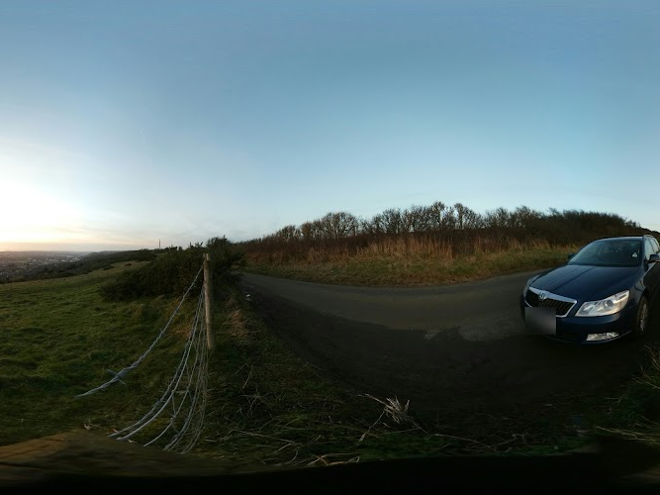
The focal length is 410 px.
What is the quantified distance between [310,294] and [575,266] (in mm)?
6301

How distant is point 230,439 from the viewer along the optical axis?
3.82 metres

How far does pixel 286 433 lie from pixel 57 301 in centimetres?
733

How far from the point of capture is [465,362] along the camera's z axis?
574 cm

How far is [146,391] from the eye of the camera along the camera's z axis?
17.4ft

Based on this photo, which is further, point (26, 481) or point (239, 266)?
point (239, 266)

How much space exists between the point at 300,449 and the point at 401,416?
1154 mm

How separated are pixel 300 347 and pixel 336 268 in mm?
8389

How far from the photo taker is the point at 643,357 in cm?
548

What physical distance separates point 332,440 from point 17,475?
3.05m

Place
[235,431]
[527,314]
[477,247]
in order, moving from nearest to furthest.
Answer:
1. [235,431]
2. [527,314]
3. [477,247]

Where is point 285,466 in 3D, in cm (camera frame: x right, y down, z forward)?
(-12, 58, 107)

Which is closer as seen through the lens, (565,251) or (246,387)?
(246,387)

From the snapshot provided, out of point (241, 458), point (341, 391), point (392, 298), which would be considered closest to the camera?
point (241, 458)

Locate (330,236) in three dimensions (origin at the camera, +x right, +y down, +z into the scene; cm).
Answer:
(2, -58, 2097)

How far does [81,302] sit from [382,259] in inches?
367

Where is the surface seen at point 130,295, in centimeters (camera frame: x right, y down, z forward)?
(-466, 113, 950)

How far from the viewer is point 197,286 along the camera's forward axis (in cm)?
885

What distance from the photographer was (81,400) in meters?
4.92

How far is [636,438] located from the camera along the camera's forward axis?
3.35m

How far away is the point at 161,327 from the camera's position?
809 centimetres

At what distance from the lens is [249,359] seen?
588 centimetres

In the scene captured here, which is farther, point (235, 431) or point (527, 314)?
point (527, 314)
